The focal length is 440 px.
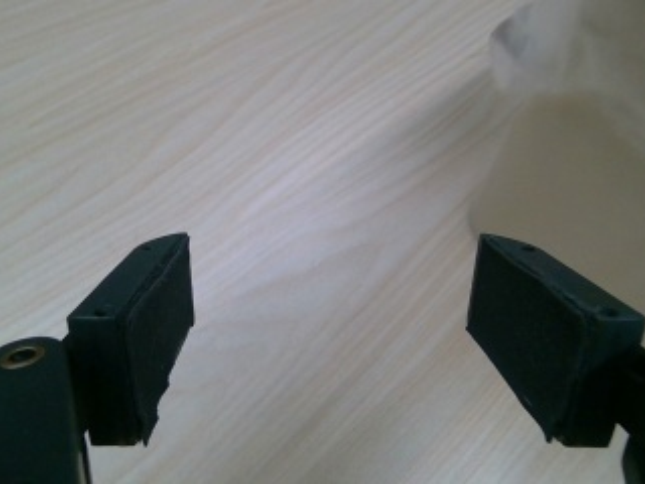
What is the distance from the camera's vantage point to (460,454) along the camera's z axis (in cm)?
17.1

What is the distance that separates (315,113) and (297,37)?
75 millimetres

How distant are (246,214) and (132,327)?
154 millimetres

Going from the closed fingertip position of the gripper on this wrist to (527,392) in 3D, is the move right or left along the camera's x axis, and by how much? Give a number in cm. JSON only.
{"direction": "right", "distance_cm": 3.6}

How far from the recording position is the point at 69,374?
2.42 inches

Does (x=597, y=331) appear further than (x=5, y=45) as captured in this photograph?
No

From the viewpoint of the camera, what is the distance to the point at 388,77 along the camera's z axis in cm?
28.1

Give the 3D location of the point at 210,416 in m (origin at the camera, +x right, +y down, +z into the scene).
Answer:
(-0.044, 0.069, 0.170)

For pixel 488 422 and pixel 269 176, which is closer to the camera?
pixel 488 422

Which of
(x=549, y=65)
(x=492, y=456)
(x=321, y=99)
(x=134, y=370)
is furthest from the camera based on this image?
(x=321, y=99)

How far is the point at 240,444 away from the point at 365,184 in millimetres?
140

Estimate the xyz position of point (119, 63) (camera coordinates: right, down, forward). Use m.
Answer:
(-0.131, -0.115, 0.273)

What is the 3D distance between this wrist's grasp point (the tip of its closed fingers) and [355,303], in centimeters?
8.9

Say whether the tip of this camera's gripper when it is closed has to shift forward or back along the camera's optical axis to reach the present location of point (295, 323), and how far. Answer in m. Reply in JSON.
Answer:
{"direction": "forward", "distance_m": 0.079}

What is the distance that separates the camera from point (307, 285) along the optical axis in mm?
203

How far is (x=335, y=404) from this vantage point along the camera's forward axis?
0.579ft

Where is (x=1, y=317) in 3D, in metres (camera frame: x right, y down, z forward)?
(-0.142, 0.033, 0.183)

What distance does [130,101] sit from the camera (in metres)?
0.256

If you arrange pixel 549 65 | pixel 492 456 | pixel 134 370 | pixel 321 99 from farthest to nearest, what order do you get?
pixel 321 99 → pixel 492 456 → pixel 549 65 → pixel 134 370

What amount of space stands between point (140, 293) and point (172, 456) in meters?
0.117

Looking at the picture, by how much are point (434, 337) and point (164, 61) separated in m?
0.234

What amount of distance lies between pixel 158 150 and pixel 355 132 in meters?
0.112

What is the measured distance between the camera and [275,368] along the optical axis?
182 mm

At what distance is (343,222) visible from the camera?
0.727ft

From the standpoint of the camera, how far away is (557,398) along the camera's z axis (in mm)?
77

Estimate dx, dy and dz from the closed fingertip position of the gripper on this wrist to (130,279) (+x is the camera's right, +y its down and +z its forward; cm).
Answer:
(-3.7, -0.1, -3.7)

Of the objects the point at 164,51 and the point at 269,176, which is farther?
the point at 164,51
